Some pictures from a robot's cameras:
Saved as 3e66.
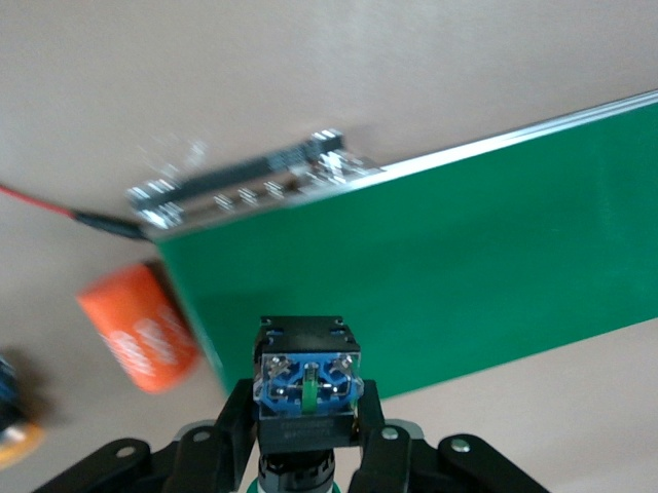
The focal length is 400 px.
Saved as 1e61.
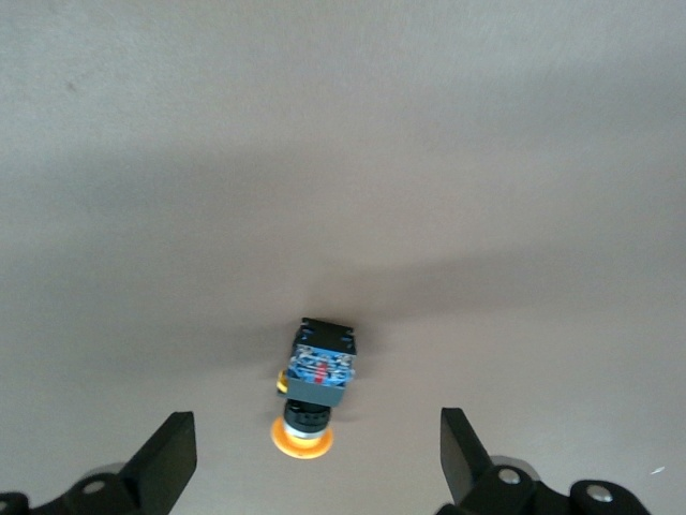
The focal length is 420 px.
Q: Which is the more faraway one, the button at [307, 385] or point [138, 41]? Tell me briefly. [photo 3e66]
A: Probably point [138, 41].
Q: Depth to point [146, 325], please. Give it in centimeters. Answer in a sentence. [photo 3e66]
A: It's roughly 26.5 centimetres from the lens.
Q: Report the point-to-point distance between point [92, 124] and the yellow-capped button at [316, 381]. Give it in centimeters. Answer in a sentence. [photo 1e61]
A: I'd say 17.7 centimetres.
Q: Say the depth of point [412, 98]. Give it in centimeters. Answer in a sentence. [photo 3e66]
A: I'd estimate 27.3 centimetres.
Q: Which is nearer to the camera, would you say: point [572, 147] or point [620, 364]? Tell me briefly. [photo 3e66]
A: Point [572, 147], by the look of it.
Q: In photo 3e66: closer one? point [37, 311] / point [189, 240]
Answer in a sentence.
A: It's point [189, 240].
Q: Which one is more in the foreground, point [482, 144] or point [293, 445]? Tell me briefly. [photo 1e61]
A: Point [482, 144], it seems.
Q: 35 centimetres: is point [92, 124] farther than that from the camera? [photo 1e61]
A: No
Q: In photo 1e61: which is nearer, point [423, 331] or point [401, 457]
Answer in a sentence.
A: Point [423, 331] is in front.
